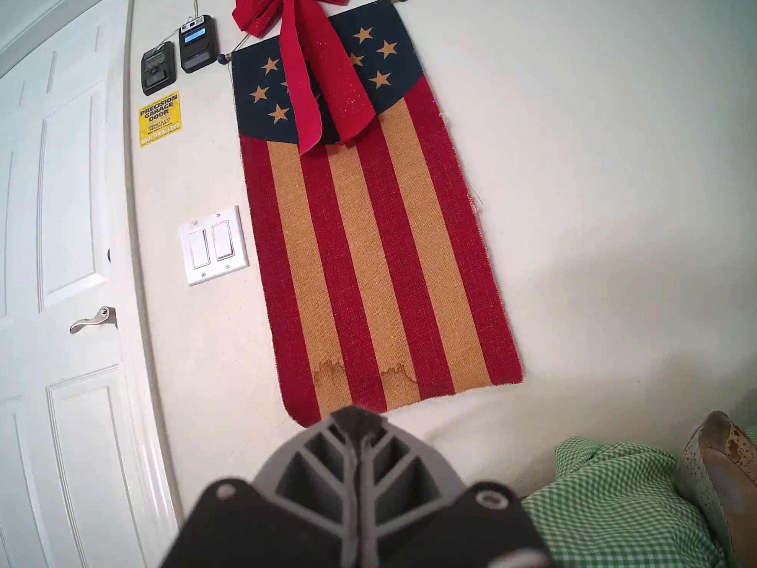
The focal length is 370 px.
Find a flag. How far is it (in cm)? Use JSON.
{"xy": [387, 311], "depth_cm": 55.2}
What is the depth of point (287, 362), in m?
0.552
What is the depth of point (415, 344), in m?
0.538
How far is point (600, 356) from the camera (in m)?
0.491
